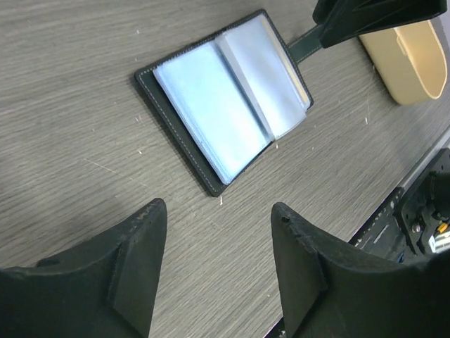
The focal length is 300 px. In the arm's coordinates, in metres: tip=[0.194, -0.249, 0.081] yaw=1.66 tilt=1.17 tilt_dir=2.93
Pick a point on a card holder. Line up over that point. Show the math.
Card holder: at (215, 186)
Going straight down, the gripper lands at: (160, 214)
Gap right in the picture ≈ 0.039 m
Gap up in the picture ≈ 0.022 m
Picture right, in the arm's axes = (cos(yaw), sin(yaw)) = (cos(1.66), sin(1.66)) = (-0.089, 0.996)
Picture up, in the arm's axes = (-sin(yaw), cos(yaw)) = (-0.996, -0.089)
Move = gap right × picture right + gap up × picture up = 0.039 × (-0.089, 0.996) + 0.022 × (-0.996, -0.089) = (-0.025, 0.037) m
Target = tip + move = (0.194, -0.249) + (-0.025, 0.037) = (0.169, -0.212) m
Length of the move = √((-0.025)² + 0.037²) = 0.045 m
Lined up to begin with (within 0.02 m)? 0.045 ≥ 0.02, so no
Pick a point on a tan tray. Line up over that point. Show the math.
Tan tray: at (403, 48)
Going straight down, the gripper lands at: (160, 214)
Gap right in the picture ≈ 0.269 m
Gap up in the picture ≈ 0.196 m
Picture right, in the arm's axes = (cos(yaw), sin(yaw)) = (cos(1.66), sin(1.66)) = (-0.089, 0.996)
Picture up, in the arm's axes = (-sin(yaw), cos(yaw)) = (-0.996, -0.089)
Move = gap right × picture right + gap up × picture up = 0.269 × (-0.089, 0.996) + 0.196 × (-0.996, -0.089) = (-0.219, 0.250) m
Target = tip + move = (0.194, -0.249) + (-0.219, 0.250) = (-0.025, 0.001) m
Length of the move = √((-0.219)² + 0.250²) = 0.332 m
Lined up to begin with (within 0.02 m)? 0.332 ≥ 0.02, so no
